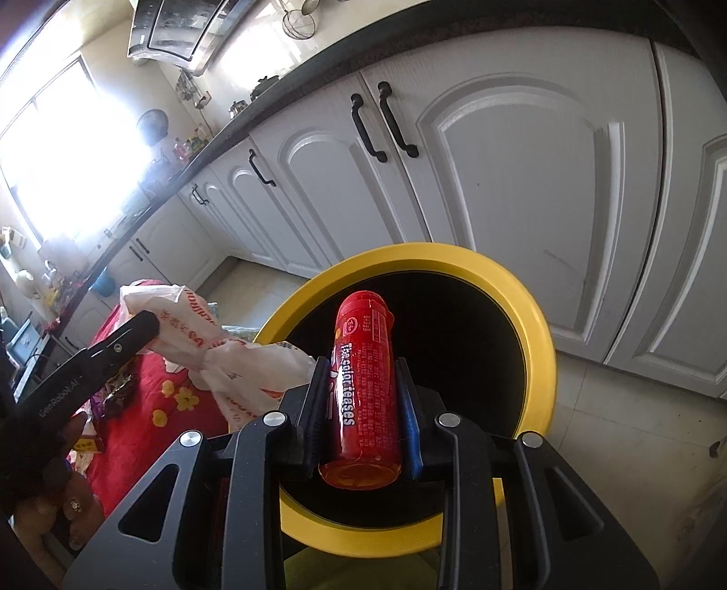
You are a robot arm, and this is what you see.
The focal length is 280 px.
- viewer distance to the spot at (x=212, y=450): 2.6 in
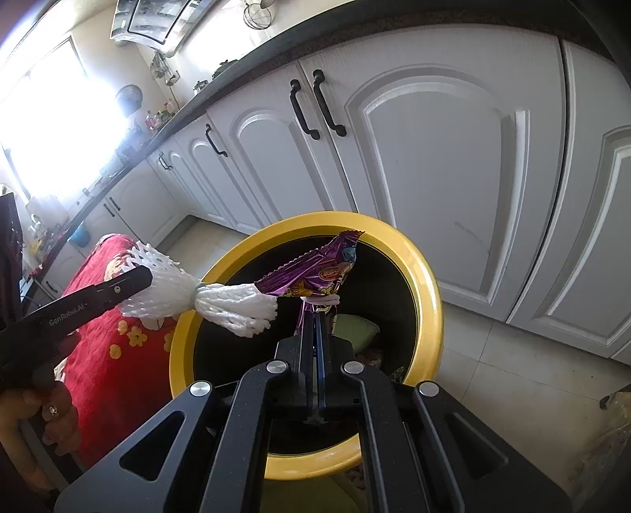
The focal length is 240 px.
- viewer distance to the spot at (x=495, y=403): 15.1 in
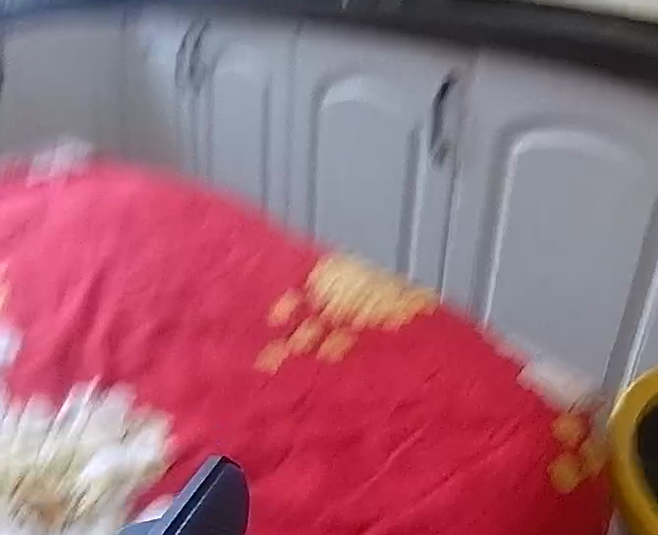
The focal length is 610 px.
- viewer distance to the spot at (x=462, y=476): 10.6 in
